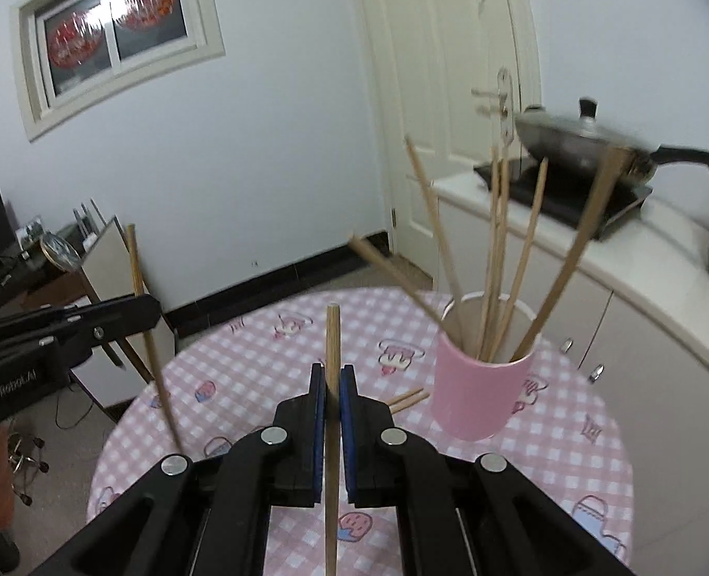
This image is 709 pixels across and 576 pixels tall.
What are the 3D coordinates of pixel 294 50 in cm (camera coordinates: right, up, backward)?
(-25.5, 111.4, -118.8)

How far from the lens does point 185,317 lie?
5.202 ft

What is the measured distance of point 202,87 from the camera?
43.56 inches

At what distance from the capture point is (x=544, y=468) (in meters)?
0.213

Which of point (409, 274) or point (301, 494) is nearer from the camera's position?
point (301, 494)

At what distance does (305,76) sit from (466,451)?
5.170ft

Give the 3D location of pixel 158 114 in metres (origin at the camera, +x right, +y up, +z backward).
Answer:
(-0.846, 0.777, -1.074)

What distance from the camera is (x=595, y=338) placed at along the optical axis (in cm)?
35.8

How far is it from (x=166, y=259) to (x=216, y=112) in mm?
758

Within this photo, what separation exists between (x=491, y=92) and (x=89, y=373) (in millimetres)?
1704

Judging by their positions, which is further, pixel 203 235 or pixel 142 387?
pixel 203 235

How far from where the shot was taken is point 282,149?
141.9cm

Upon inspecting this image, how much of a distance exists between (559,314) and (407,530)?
18.40 inches

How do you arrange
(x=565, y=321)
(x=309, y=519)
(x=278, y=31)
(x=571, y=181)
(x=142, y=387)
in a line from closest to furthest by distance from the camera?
(x=309, y=519) → (x=565, y=321) → (x=571, y=181) → (x=142, y=387) → (x=278, y=31)

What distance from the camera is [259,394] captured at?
0.328 m

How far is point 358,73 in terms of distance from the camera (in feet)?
4.476

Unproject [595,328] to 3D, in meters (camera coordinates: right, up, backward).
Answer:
(0.340, -0.053, -0.355)

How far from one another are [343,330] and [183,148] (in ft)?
4.254

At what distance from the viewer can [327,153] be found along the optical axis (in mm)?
1525

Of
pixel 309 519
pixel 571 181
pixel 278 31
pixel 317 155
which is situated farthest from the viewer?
pixel 317 155

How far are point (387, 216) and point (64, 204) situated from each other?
174.2 centimetres

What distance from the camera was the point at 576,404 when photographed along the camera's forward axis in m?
0.255

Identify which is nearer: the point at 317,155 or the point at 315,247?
the point at 317,155
